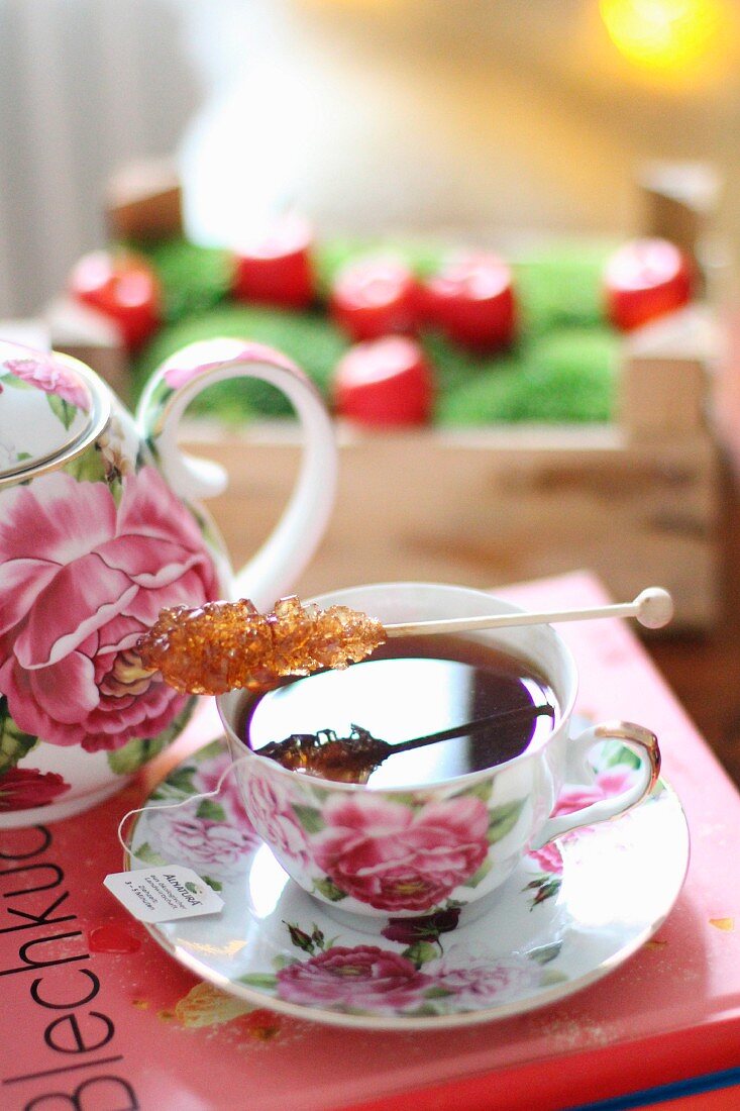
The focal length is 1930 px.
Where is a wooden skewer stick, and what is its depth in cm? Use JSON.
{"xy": [639, 609], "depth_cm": 52.2}
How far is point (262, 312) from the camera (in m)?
1.04
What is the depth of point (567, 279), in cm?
104.8
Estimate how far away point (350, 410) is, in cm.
90.7
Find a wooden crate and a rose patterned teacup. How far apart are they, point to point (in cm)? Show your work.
Wooden crate: at (496, 471), depth ~ 88.5 cm
Rose patterned teacup: at (437, 815), depth ~ 47.4 cm
Difference across the image ~ 11.0 cm
Depth difference = 88.5 - 47.4 = 41.1 cm
Distance = sqrt(difference across the image**2 + depth difference**2) = sqrt(11.0**2 + 41.1**2) = 42.5 cm
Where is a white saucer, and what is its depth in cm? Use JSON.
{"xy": [432, 954], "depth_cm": 49.4}
